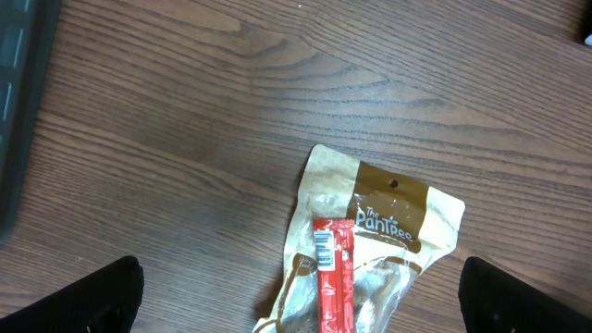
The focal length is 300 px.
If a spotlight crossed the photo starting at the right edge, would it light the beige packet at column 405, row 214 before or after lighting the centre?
before
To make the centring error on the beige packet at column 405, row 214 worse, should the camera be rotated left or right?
left
